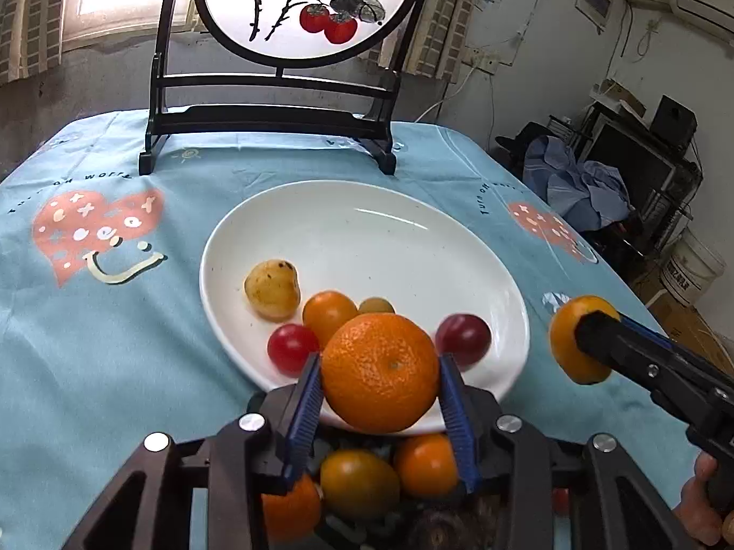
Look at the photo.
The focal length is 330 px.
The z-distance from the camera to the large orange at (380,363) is 0.11 metres.
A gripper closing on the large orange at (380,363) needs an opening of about 0.04 metres.
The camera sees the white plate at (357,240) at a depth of 0.31 metres.
